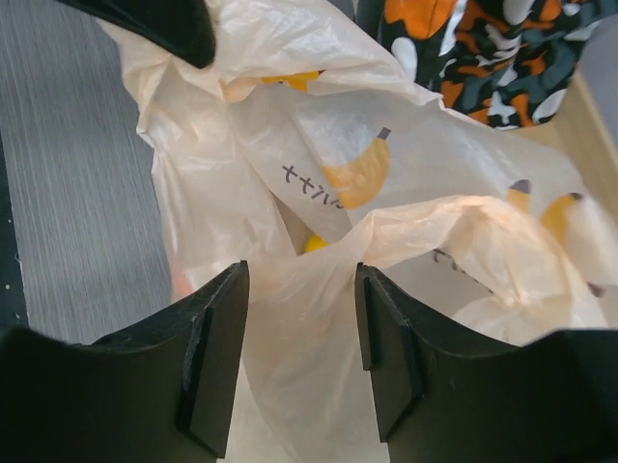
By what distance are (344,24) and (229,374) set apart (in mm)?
133

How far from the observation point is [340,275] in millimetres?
155

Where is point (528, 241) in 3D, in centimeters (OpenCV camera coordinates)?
(8.7, 0.4, 15.0)

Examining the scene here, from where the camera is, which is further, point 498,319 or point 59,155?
point 59,155

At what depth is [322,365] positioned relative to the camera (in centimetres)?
16.7

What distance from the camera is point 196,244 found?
0.20 m

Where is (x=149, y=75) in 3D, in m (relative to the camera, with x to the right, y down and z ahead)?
(-0.079, -0.076, 0.183)

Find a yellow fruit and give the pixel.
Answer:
[314, 244]

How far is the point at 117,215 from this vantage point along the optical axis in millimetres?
371

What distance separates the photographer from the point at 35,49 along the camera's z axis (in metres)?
0.40

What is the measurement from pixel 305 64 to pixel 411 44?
0.259ft

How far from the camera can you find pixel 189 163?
0.20 m

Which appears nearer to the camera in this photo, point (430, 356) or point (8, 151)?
point (430, 356)

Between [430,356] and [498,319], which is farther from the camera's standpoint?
[498,319]

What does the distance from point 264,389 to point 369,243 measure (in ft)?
0.27

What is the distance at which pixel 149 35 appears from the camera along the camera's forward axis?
0.15m

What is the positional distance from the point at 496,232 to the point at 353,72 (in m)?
0.09

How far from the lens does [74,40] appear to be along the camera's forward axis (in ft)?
1.36
